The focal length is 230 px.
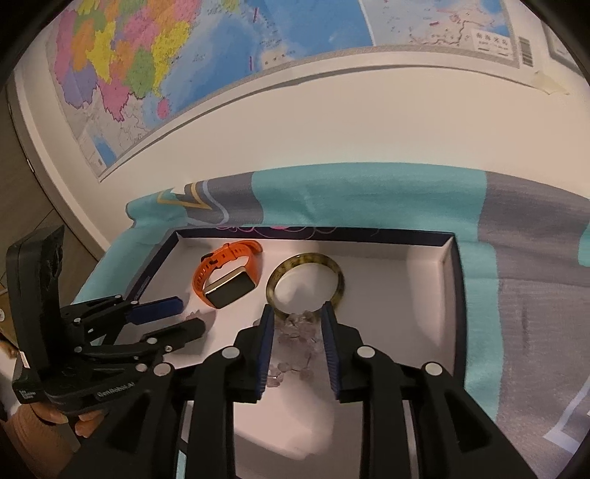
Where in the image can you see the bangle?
(305, 279)

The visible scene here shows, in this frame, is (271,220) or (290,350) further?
(271,220)

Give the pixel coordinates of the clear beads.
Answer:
(295, 342)

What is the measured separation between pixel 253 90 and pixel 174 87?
12.0 cm

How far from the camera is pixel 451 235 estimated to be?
0.130 m

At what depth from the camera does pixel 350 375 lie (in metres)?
0.069

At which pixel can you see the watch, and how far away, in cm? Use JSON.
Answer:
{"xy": [229, 279], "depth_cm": 17.6}

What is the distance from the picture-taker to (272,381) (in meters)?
0.130

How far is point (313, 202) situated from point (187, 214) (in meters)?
0.245

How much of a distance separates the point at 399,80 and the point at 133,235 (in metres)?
0.522

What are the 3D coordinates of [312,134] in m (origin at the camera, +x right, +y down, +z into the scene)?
(0.016, -0.121, 0.204)

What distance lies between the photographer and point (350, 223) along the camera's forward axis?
235mm

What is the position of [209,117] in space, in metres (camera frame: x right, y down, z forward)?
(-0.107, -0.169, 0.226)

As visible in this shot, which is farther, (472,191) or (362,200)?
(362,200)

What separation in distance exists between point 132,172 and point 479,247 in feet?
1.928

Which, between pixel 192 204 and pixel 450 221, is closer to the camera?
pixel 450 221

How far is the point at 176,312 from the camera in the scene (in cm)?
19.0

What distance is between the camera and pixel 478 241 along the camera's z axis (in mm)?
149

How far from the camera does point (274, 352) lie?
0.147 m

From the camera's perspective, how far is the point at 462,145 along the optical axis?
0.476 ft
